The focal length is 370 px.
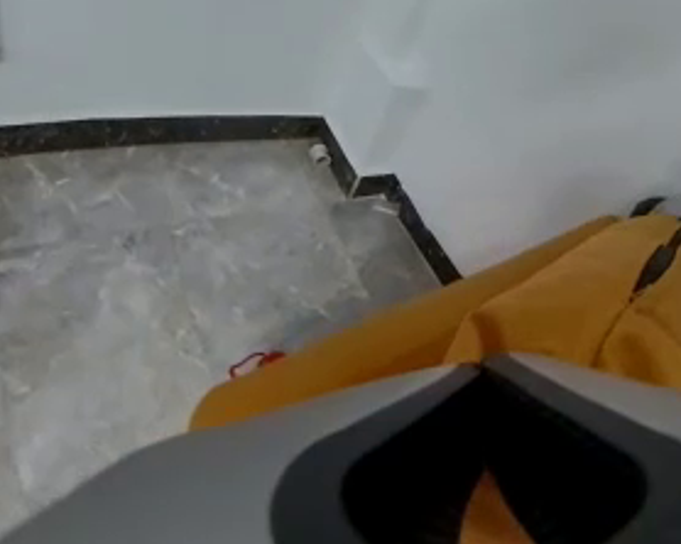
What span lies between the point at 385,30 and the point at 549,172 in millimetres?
543

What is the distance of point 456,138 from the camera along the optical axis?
29.62 inches

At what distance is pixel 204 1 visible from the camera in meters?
0.633

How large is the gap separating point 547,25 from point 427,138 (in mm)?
388

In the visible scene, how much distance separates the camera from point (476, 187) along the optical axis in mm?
743

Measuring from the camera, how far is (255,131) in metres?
1.003

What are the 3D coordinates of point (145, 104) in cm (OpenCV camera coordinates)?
(-47.1, -35.8, 80.0)

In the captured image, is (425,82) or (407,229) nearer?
(425,82)

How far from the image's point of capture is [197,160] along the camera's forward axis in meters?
0.944

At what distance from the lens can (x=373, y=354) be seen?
27.6cm

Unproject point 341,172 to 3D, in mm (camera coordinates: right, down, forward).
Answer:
(-4, -274, 1022)

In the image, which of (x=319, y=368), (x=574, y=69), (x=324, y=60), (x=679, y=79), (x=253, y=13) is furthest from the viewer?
(x=324, y=60)

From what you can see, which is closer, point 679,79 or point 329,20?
point 679,79

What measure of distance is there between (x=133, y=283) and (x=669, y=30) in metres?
1.058

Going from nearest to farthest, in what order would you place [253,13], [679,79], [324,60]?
[679,79], [253,13], [324,60]

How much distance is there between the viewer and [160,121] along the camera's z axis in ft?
2.850

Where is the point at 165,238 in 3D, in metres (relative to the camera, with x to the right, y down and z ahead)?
(-0.380, -0.059, 0.813)

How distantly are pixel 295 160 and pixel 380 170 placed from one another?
0.253 meters

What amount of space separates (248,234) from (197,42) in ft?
1.433

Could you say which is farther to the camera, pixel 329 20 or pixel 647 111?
pixel 329 20

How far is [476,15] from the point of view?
60.8 cm

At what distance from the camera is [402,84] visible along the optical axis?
0.781 metres

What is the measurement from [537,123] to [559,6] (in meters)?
0.229
